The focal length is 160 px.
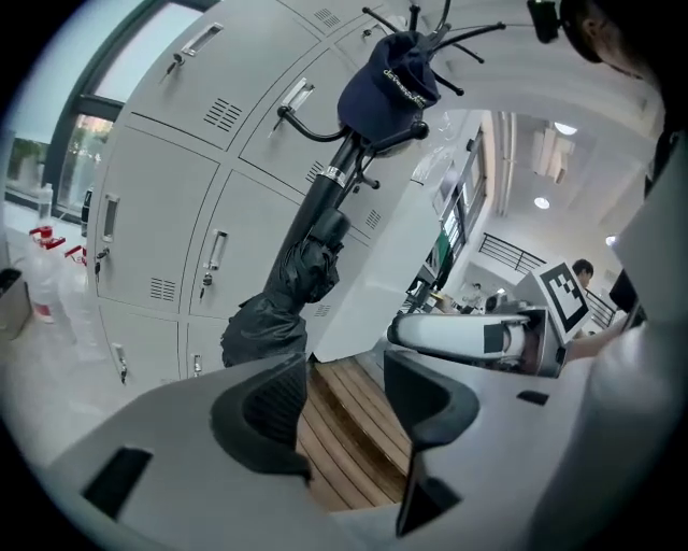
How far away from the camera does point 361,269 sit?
71.3 centimetres

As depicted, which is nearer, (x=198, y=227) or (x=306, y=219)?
(x=306, y=219)

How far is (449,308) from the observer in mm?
3916

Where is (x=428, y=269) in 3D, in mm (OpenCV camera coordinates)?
(752, -49, 1341)

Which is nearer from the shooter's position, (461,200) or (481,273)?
(461,200)

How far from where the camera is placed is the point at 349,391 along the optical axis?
31.19 inches

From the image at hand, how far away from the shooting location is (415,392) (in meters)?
0.062

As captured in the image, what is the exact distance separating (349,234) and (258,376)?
568 mm

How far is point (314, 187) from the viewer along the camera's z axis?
225mm

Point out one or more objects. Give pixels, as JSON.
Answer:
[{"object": "umbrella", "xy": [301, 280]}, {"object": "slatted brown wooden platform", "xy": [344, 431]}, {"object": "pale grey metal lockers", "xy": [161, 194]}]

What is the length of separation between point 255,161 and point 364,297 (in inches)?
26.41

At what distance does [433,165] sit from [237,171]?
3.284ft

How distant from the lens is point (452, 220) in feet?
10.383

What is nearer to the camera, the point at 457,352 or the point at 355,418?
the point at 457,352

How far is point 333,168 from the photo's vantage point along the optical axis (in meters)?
0.222

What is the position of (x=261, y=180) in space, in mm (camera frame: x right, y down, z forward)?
(-199, -231, 338)

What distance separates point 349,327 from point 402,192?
69.7cm

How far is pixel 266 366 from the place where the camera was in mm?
63
